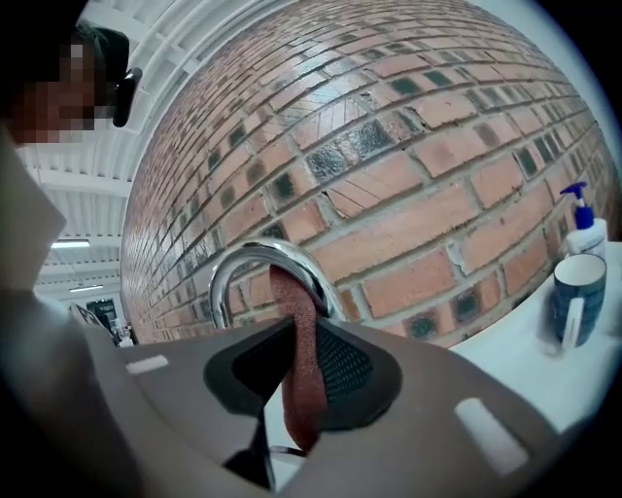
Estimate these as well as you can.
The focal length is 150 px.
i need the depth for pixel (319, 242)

~191mm

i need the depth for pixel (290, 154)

~203mm

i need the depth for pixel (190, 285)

~318mm

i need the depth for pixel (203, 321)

~304mm

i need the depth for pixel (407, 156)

~147mm

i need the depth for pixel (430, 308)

~142mm

